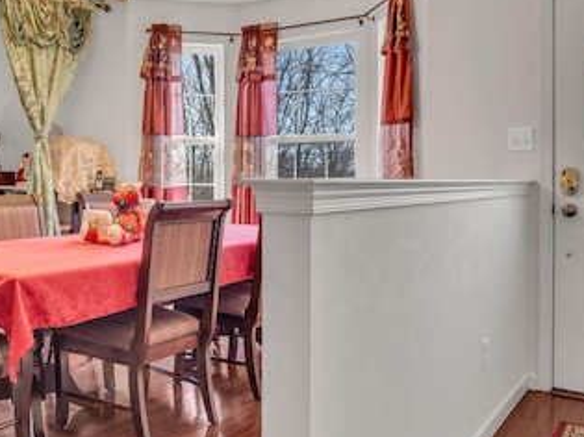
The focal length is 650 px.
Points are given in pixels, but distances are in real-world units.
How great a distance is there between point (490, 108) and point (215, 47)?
2475 mm

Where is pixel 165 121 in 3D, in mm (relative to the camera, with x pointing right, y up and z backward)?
(-952, 735, -4817)

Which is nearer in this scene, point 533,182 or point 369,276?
point 369,276

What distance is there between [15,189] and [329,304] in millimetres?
4044

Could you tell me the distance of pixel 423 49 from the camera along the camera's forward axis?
12.4 ft

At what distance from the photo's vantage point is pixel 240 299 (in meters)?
3.15

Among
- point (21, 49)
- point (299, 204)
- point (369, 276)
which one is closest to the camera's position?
point (299, 204)

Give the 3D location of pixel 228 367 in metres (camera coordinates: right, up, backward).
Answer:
(-0.35, -0.80, -3.57)

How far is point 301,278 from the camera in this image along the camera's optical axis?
1410 millimetres

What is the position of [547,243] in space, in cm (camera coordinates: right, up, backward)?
(127, -12, -335)

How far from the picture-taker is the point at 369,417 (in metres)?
1.71

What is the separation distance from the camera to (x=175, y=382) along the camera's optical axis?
129 inches

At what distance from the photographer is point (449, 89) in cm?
359

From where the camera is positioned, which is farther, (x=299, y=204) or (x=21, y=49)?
(x=21, y=49)

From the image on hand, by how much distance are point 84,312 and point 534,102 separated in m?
2.40

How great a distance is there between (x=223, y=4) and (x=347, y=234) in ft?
13.2

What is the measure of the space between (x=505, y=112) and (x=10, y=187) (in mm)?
3540

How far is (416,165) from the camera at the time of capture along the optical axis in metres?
4.03

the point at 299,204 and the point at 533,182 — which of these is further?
the point at 533,182

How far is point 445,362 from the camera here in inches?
87.1

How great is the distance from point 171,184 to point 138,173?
28cm

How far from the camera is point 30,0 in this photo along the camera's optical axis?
442 cm

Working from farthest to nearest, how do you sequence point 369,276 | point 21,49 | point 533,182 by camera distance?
point 21,49
point 533,182
point 369,276
